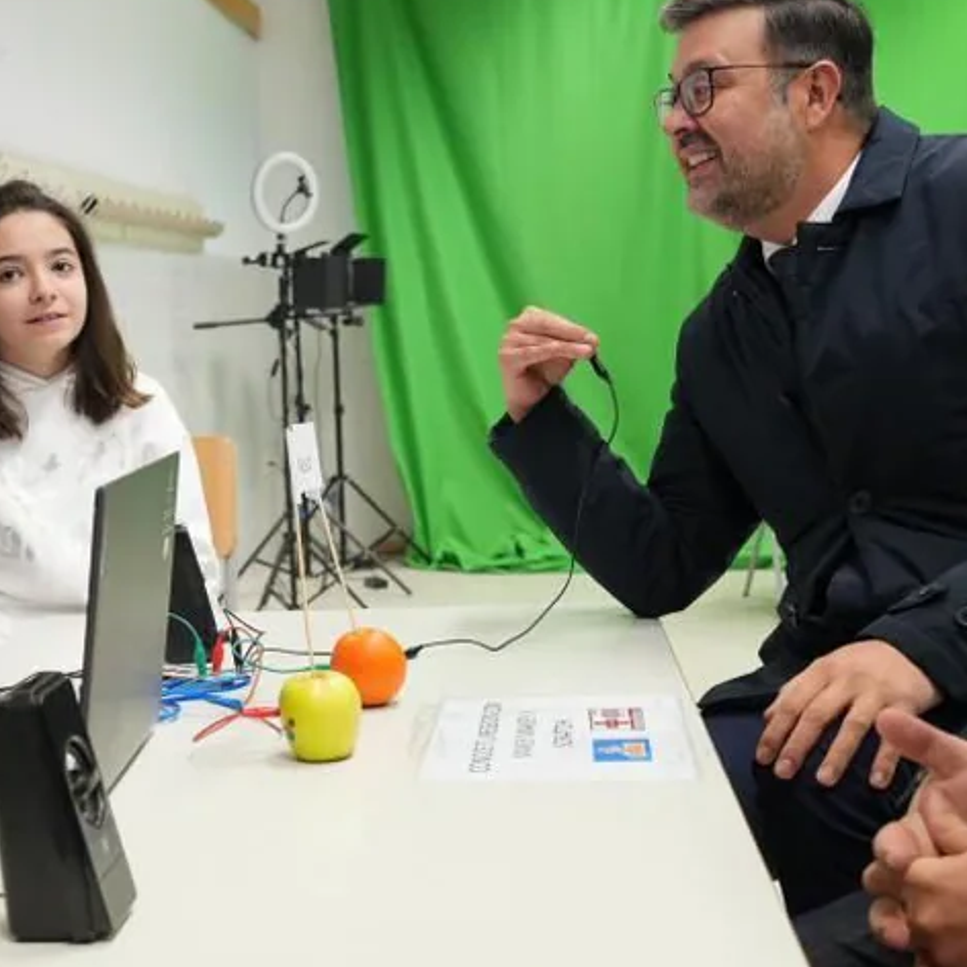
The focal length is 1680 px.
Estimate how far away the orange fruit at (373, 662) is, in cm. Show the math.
Edge pixels: (368, 626), (369, 709)
Actual span ≈ 8.1 cm
Span in pixels = √((369 − 368)² + (709 − 626)²) = 83 px
Depth = focal length × actual span / span in pixels = 1680 × 8.1 / 83 = 164.0 cm
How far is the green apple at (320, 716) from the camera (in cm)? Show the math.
Edge pixels: (320, 670), (320, 763)
Actual span ≈ 8.2 cm
Span in pixels = 763 − 670 = 93 px
Depth = focal length × actual span / span in pixels = 1680 × 8.2 / 93 = 148.1 cm
